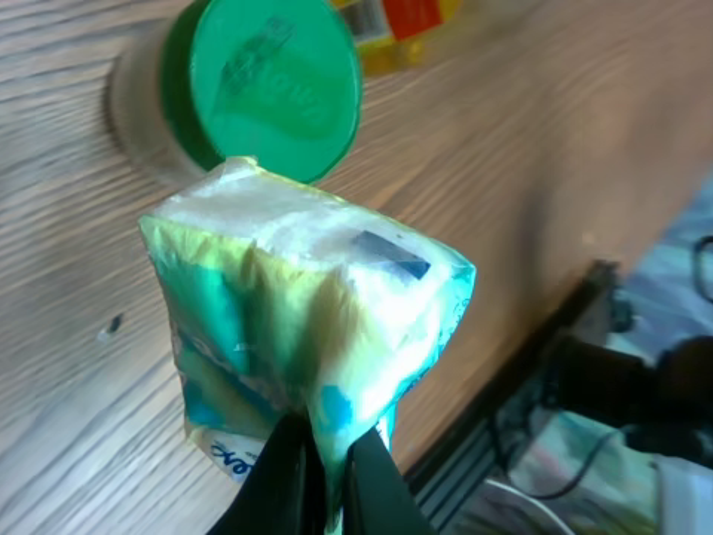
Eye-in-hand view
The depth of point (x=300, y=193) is 94 mm.
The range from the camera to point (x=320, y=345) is 81 mm.
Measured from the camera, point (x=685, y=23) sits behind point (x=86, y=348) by 405 mm.
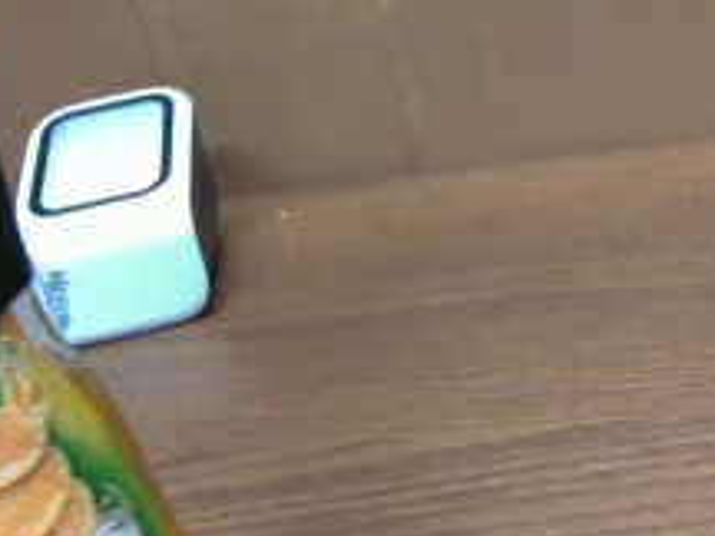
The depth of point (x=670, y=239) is 511 mm.
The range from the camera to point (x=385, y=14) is 614 mm.
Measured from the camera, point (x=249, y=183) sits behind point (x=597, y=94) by 95 mm.
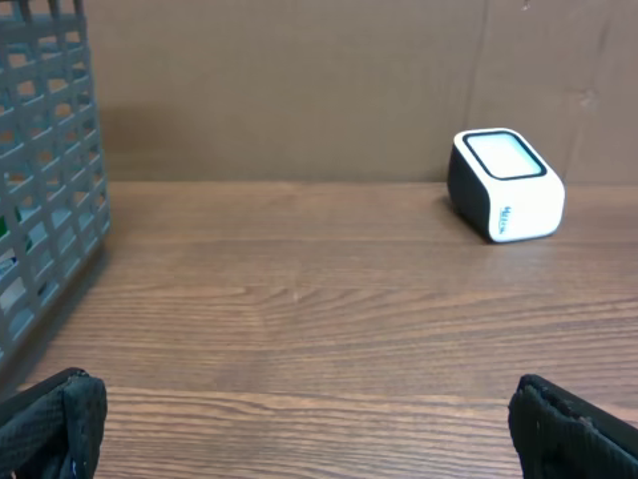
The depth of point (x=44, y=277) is 309 mm.
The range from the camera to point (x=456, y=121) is 580 mm.
